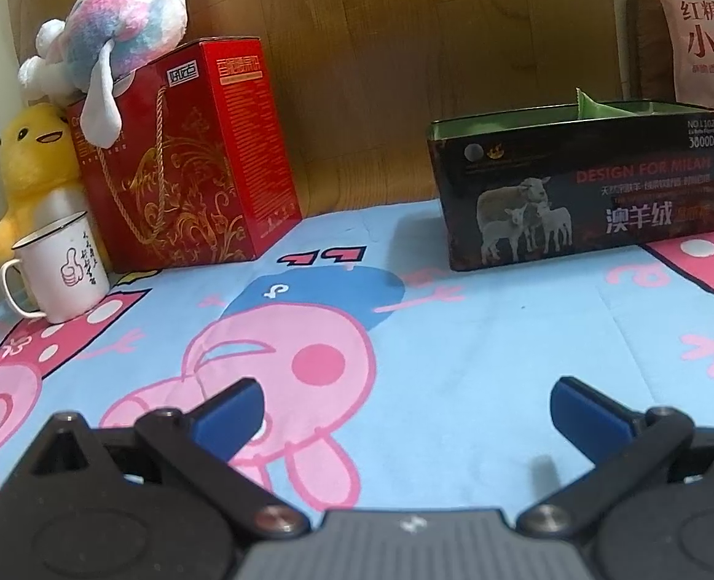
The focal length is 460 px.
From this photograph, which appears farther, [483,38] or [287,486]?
[483,38]

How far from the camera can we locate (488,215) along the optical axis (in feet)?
0.84

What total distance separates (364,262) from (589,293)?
0.16 metres

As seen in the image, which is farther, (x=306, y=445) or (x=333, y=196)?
(x=333, y=196)

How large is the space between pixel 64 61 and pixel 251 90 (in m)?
0.19

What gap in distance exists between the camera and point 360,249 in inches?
13.72

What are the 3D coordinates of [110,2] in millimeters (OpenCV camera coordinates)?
(-228, -246, 300)

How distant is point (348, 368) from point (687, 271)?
19.4cm

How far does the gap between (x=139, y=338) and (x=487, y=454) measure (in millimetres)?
252

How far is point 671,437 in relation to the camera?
69 mm

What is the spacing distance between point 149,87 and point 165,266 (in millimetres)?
175

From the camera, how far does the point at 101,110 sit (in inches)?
12.67

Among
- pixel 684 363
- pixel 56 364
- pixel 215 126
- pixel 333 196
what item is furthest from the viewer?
pixel 333 196

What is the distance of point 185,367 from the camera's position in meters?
0.25

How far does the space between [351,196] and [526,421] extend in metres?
0.37

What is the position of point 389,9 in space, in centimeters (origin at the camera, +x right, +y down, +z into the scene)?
(2.4, -26.6, 37.6)

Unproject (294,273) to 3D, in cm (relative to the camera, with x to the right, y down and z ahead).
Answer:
(-4.6, -1.2, 33.3)

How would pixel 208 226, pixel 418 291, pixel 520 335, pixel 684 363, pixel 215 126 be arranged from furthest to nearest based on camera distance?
pixel 208 226
pixel 215 126
pixel 418 291
pixel 520 335
pixel 684 363

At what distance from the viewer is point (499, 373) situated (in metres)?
0.18

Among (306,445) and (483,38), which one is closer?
(306,445)

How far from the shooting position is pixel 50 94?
36.5 cm

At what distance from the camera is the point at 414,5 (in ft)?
1.21

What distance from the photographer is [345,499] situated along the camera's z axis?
0.487ft
